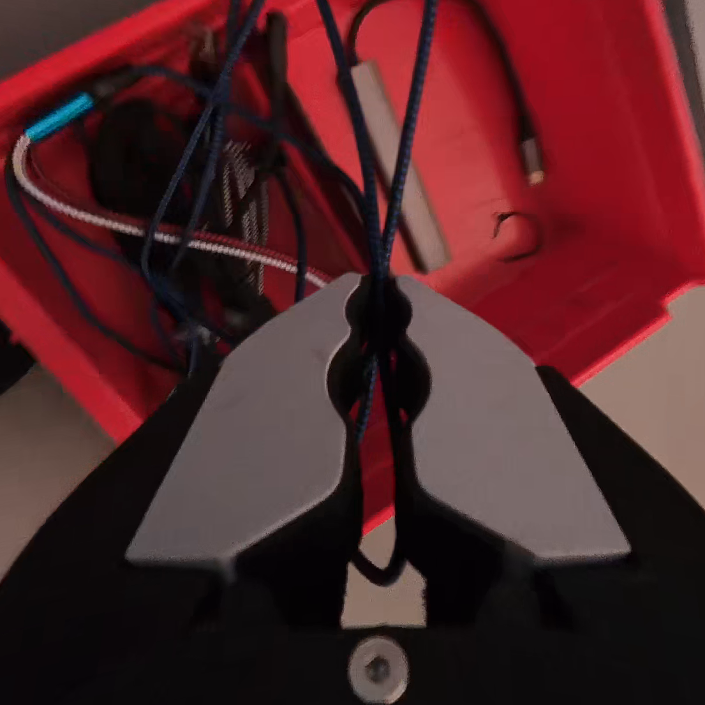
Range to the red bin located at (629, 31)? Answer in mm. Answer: About 203 mm from the camera.
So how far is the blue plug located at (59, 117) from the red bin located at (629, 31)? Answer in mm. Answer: Roughly 226 mm.
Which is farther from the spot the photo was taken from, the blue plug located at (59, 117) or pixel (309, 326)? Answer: The blue plug located at (59, 117) is the farther one.
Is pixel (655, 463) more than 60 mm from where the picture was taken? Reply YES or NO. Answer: YES
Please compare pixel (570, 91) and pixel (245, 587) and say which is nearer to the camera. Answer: Pixel (245, 587) sits closer.
